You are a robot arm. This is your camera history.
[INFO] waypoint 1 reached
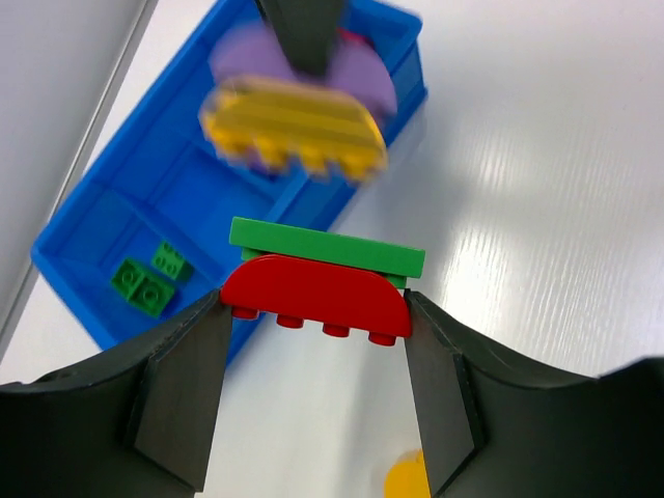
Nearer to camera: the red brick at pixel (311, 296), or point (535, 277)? red brick at pixel (311, 296)
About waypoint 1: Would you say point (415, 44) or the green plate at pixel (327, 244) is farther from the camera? point (415, 44)
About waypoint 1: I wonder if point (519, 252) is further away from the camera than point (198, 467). Yes
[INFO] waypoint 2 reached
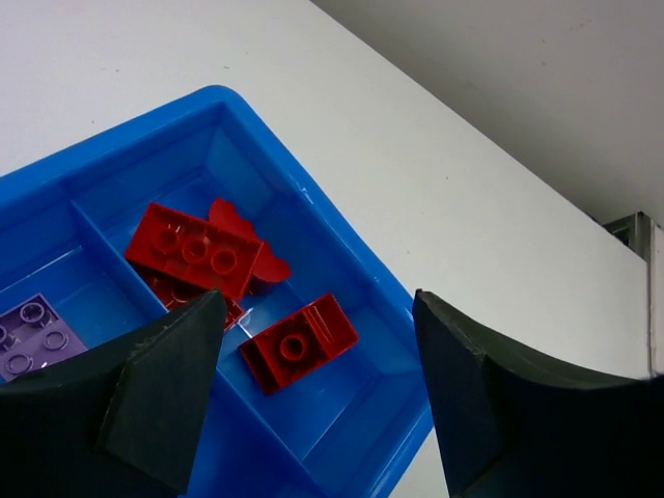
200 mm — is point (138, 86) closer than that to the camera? No
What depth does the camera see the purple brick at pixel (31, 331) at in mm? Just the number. 186
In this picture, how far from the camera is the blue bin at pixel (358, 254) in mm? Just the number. 209
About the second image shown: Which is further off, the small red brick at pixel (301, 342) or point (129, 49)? point (129, 49)
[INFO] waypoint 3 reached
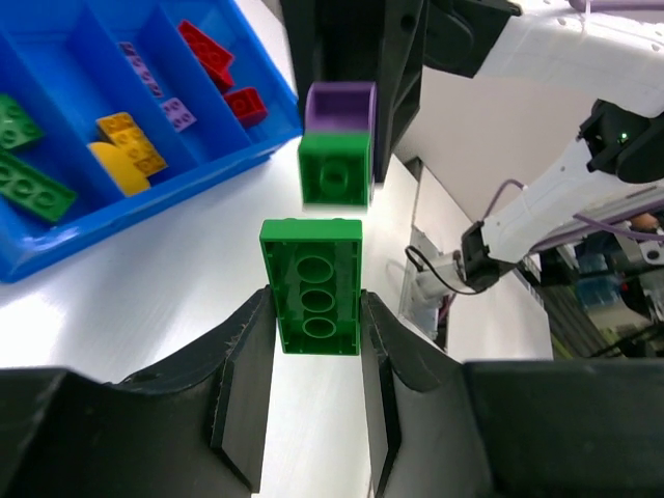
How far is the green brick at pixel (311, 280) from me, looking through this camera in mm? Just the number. 136
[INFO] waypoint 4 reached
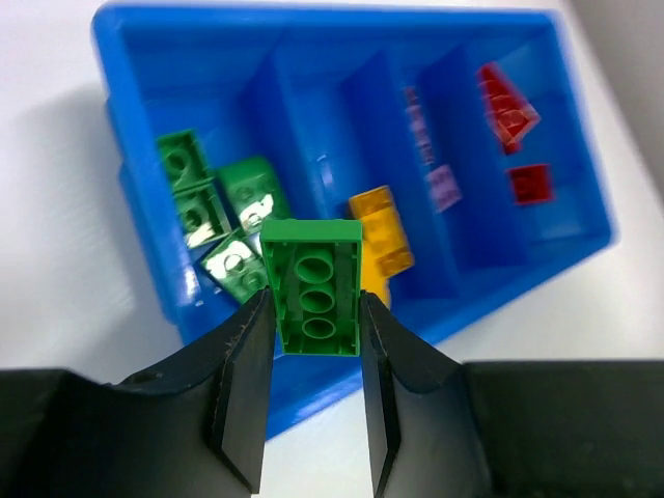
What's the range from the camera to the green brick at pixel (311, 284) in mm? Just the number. 138
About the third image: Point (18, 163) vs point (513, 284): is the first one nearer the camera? Yes
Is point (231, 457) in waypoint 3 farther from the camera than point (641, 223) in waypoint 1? No
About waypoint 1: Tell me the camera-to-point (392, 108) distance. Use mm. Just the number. 146
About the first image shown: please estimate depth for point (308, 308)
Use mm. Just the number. 131
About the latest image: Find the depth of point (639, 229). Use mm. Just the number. 533
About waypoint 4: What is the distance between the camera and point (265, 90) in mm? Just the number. 248
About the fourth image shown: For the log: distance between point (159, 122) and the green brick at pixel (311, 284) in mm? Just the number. 171
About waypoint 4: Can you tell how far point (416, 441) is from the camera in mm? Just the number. 56
